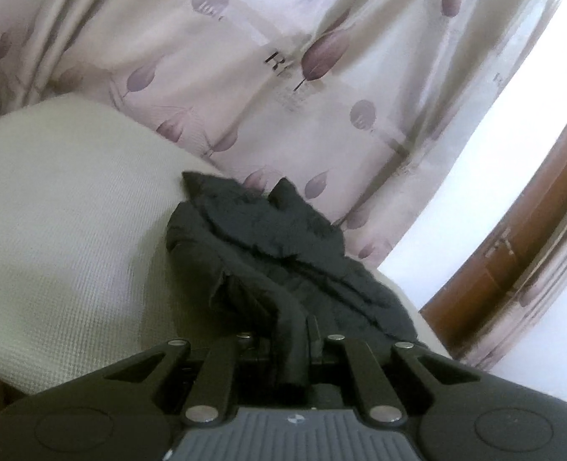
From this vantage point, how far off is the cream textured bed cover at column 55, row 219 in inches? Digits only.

10.1

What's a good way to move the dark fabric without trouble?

Keep a firm grip on the pinched fold and lift it slowly so the fabric doesn't slip or snag.

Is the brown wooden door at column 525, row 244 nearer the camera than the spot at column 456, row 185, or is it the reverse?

spot at column 456, row 185

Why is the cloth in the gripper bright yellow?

It isn't yellow; it's dark, nearly black.

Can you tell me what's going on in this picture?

A black gripper is holding a piece of dark cloth that is draped over the edge of a cream-covered bed, with a leaf-patterned curtain behind it.

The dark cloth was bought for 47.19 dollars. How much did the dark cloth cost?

47.19 dollars

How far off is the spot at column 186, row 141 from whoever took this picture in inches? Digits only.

27.0

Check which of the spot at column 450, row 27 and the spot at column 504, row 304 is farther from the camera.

spot at column 504, row 304

